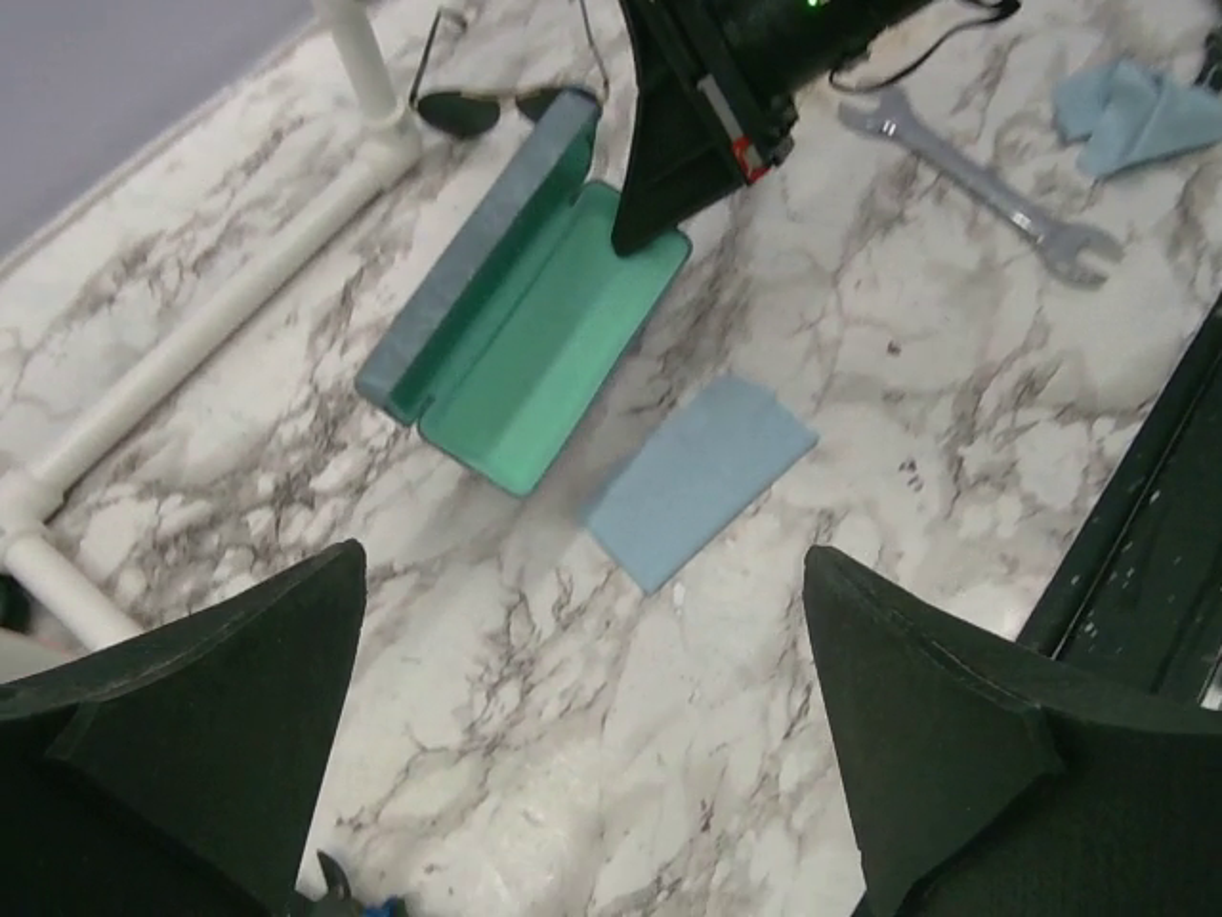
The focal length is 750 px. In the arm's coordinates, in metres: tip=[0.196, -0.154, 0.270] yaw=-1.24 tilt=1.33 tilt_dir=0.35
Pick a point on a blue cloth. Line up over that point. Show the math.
Blue cloth: at (718, 449)
Going straight down, the gripper lands at: (659, 727)
Gap right in the picture: about 0.040 m
Gap up in the picture: about 0.156 m
Picture right, in the arm's axes = (cos(yaw), sin(yaw)) = (cos(-1.24), sin(-1.24)) = (0.325, -0.946)
Picture up, in the arm's axes = (-sin(yaw), cos(yaw)) = (0.946, 0.325)
Move = gap right * picture right + gap up * picture up = 0.040 * (0.325, -0.946) + 0.156 * (0.946, 0.325) = (0.161, 0.013) m
Target = tip + move = (0.196, -0.154) + (0.161, 0.013) = (0.357, -0.141) m
Length of the move = sqrt(0.161^2 + 0.013^2) = 0.162 m
Lined up before moving (within 0.02 m)? 0.162 >= 0.02, so no
